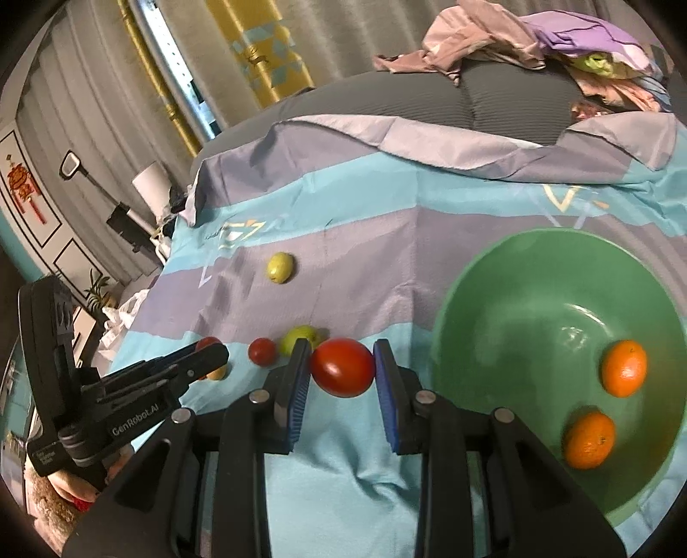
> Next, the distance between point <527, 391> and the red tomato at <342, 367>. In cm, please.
16.0cm.
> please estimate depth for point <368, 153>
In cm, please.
48.2cm.
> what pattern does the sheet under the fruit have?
wide blue and grey-purple stripes
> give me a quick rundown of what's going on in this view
A black gripper is holding a round red fruit that looks like a tomato above a sheet-covered surface. A few more small round fruits are lying on the sheet, and two orange ones sit in a container on the right. Curtains and a grey padded backrest are behind.
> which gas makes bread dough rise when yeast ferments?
carbon dioxide
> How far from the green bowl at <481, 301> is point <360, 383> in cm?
12.7cm.
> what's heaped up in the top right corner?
It's a pile of crumpled clothes or fabric.
